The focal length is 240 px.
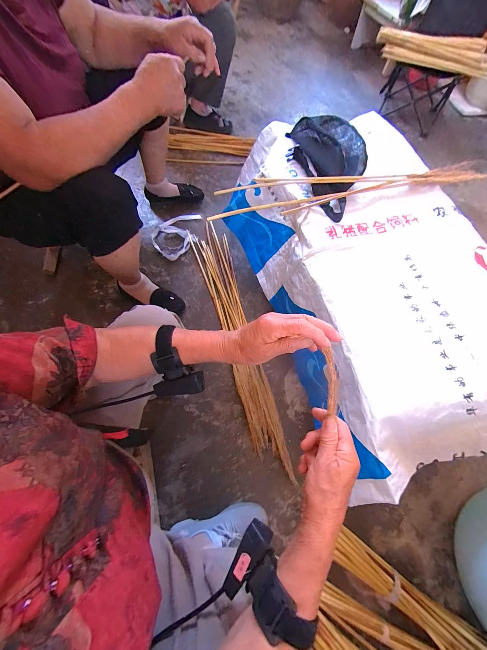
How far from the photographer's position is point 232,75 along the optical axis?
1.426 meters

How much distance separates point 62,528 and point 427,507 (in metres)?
0.893

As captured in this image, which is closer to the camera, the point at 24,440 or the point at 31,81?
the point at 24,440

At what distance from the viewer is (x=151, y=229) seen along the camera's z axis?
991 mm

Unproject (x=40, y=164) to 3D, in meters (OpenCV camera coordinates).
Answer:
(-0.336, -0.266, 0.406)

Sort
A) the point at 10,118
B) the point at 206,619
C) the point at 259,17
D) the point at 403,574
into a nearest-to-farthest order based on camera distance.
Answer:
the point at 206,619, the point at 10,118, the point at 403,574, the point at 259,17

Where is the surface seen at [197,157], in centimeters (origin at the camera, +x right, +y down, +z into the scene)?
(-21.8, -80.4, 116.3)

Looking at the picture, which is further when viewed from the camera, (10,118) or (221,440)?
(221,440)

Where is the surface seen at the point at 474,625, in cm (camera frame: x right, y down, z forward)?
(51.9, 67.2, 53.1)

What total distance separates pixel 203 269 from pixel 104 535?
0.815m

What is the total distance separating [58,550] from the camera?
0.599 feet

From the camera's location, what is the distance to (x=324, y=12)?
1.690 metres

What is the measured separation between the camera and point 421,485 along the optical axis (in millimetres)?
684

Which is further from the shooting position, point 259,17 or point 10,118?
point 259,17

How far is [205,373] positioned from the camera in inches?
30.22

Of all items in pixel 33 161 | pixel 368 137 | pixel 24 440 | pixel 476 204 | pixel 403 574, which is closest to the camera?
pixel 24 440

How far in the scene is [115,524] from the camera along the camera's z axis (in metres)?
0.257

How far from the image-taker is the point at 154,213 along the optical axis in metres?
1.031

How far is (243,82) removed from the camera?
4.862ft

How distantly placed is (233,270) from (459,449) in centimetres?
80.6

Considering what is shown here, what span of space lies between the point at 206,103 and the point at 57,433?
1.477 metres

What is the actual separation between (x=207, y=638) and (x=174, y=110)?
31.67 inches

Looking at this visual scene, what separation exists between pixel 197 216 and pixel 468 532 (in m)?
1.297
